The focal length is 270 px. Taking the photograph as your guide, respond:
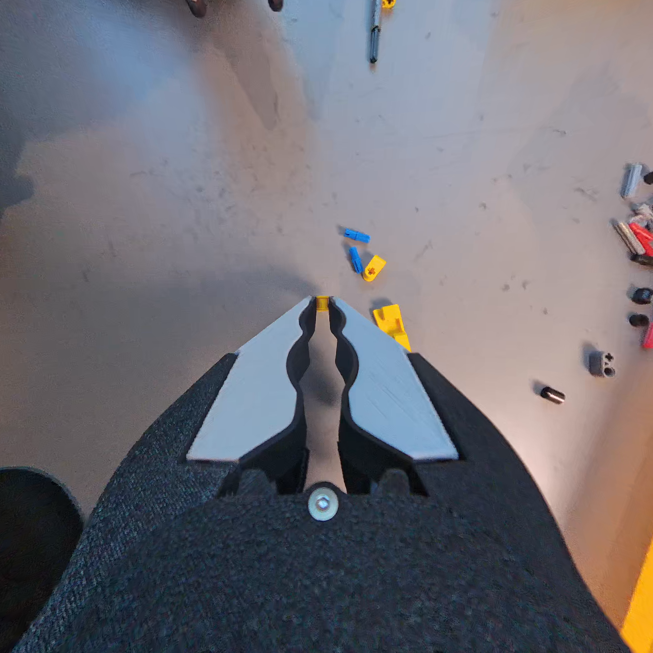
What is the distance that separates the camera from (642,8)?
0.639 ft

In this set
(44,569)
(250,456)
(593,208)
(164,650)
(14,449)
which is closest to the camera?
(164,650)

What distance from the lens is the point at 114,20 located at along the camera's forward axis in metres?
0.187

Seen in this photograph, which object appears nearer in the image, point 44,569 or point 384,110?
point 44,569

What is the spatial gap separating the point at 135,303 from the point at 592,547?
29.1 cm

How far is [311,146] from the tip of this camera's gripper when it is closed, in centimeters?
10.6

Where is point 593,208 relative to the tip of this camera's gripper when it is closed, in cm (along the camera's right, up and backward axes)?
(17.1, 6.1, -2.2)

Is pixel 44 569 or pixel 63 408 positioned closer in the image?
pixel 44 569

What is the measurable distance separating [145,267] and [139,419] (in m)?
0.089

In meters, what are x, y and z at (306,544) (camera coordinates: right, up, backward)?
(-0.003, -0.037, -0.046)

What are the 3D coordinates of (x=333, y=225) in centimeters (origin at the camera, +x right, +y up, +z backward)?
(0.4, 6.3, -17.1)

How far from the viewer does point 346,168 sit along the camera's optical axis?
0.177m

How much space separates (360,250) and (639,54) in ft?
0.796

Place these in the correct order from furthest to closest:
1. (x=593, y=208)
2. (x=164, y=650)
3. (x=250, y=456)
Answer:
1. (x=593, y=208)
2. (x=250, y=456)
3. (x=164, y=650)

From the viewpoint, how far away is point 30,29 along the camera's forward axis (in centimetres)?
18.5

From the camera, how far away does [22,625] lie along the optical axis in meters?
0.124

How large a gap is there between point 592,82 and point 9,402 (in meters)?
0.418

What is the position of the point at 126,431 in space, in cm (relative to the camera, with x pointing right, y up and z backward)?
(-11.2, -5.9, -15.4)

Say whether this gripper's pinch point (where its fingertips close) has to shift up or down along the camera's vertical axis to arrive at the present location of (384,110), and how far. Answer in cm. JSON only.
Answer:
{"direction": "up", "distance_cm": 12.9}

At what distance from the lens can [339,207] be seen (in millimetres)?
173

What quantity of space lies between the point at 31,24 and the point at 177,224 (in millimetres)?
177

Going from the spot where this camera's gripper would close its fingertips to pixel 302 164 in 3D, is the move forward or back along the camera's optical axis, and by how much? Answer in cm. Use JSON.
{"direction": "forward", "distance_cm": 2.4}

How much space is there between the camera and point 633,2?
195mm

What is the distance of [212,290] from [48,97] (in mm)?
171

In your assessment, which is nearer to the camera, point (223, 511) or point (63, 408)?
point (223, 511)

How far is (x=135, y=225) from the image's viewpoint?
6.67 inches

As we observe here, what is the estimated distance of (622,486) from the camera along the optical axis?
0.503ft
